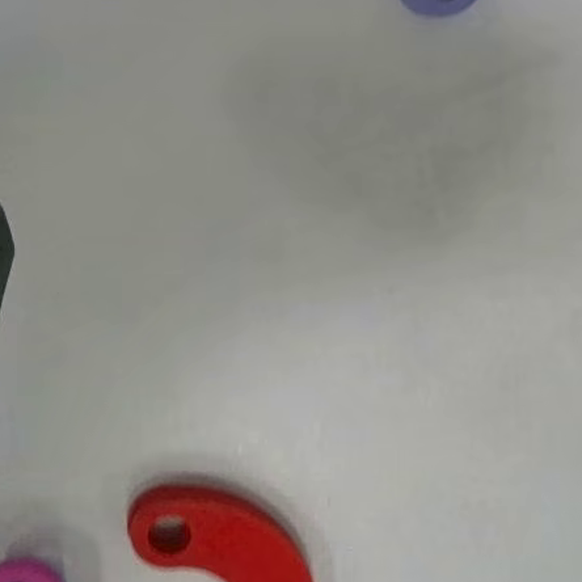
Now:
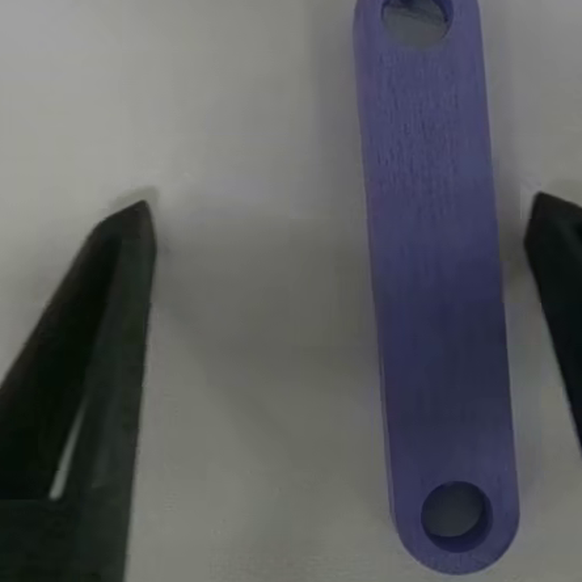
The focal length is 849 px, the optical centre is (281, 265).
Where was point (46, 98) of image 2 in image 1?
out of view
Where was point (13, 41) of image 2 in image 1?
out of view
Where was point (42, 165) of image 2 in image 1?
out of view
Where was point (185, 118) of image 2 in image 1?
out of view
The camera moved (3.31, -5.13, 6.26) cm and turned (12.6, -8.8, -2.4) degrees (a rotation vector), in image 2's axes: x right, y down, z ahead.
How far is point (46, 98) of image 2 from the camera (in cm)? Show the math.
In image 1: out of view, so can't triangulate
Depth by eye ≈ 12.3 cm
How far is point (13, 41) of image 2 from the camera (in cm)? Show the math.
In image 1: out of view, so can't triangulate
Depth by eye ≈ 12.3 cm
